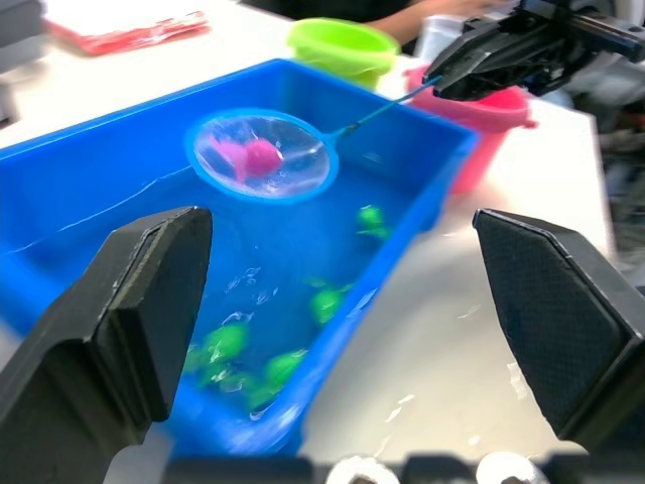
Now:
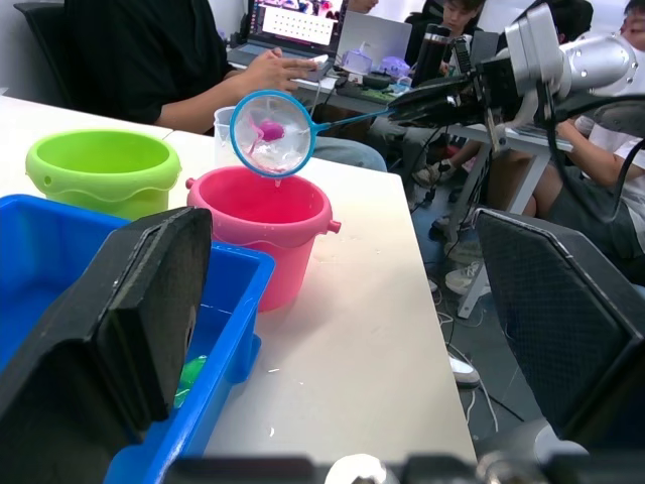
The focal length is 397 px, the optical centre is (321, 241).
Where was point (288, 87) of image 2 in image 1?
[483, 15]
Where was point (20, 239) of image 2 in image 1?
[277, 93]
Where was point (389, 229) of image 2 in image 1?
[572, 157]
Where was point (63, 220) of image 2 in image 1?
[312, 81]
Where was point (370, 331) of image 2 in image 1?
hidden
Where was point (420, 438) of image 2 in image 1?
hidden
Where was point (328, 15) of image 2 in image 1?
out of view
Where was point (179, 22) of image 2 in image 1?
out of view
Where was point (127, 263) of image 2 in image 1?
on the gripper
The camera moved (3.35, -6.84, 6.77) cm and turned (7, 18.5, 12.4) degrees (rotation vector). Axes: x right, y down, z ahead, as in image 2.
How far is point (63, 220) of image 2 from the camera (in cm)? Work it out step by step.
Same point in image 1: (312, 81)
Lens distortion: small
With the camera's turn undone = (312, 81) rotated by (-7, -18.5, -12.4) degrees = (151, 145)
Parallax in x = 151 − 63 = 88 px
Pixels from centre = 151 − 321 = -170 px
Depth = (focal length × move right − pixels from centre × move ahead) ÷ parallax = (397 × 3.35 − (-170) × 6.77) ÷ 88 = (1329.95 − (-1150.9)) ÷ 88 = 2480.85 ÷ 88 = 28.2 cm
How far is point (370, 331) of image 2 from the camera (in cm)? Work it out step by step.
Same point in image 1: hidden, so can't triangulate
Depth ≈ 34.1 cm
